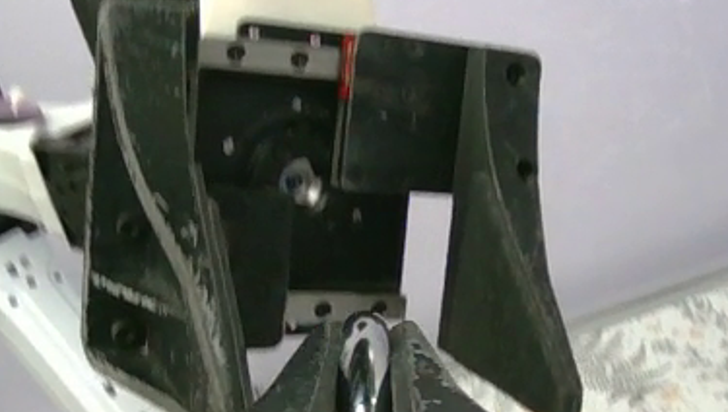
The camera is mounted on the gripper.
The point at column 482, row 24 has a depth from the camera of 0.814 metres.
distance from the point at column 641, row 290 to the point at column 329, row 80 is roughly 0.778 metres
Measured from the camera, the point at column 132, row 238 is 0.230 metres away.
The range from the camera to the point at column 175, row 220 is 0.203 metres.
